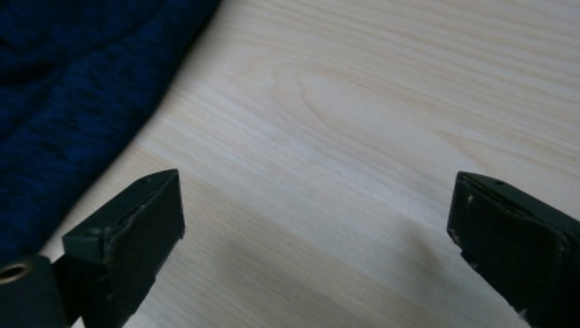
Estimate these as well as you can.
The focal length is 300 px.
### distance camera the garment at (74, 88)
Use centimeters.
Around 14.1 cm.

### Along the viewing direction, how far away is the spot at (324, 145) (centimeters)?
Around 13.2 cm.

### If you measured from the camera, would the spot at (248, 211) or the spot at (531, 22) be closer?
The spot at (248, 211).

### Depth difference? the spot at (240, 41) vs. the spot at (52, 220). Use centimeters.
Around 4.3 cm.

